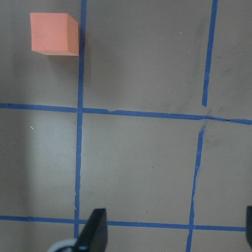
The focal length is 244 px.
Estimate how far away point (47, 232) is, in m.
0.520
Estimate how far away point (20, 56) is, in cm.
46.2
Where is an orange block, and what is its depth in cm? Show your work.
Position in the image: (54, 33)
Endpoints: (31, 34), (78, 34)
Size in the image = 78 − 31 = 47 px
True size ≈ 8.1 cm
Depth = focal length × true size ÷ size in the image = 244 × 8.1 ÷ 47 = 42.1 cm
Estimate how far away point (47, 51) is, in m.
0.421
